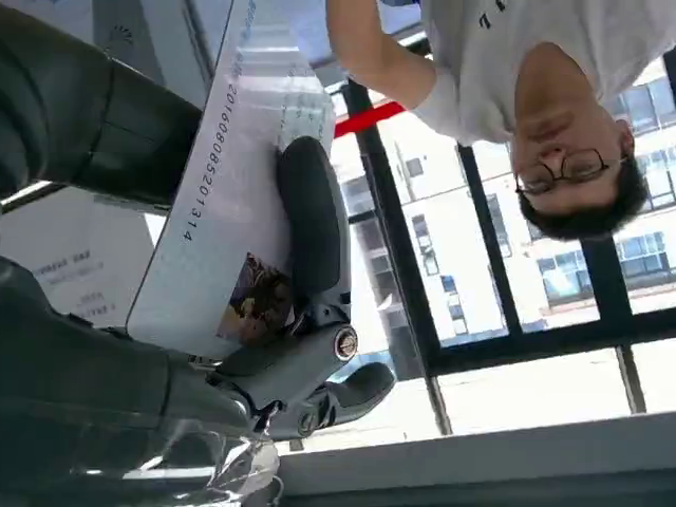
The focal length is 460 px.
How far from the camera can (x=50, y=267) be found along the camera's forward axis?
3187 mm

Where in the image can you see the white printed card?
(230, 202)

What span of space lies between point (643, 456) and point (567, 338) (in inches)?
32.56

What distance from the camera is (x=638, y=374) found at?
3261 millimetres

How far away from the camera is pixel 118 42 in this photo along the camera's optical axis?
118.9cm

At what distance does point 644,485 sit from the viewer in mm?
2830

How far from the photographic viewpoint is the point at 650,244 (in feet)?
10.291

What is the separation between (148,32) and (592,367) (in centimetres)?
353.0

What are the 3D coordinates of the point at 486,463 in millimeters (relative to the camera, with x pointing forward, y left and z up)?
(3217, -1033, -1467)

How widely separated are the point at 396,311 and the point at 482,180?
3.986 ft

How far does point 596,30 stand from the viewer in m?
0.738

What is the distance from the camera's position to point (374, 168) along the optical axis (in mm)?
3571

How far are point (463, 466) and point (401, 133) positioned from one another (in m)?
2.517

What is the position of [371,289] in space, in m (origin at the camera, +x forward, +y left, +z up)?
(3.800, -0.269, -0.302)

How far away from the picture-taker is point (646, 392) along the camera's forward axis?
3.255 m
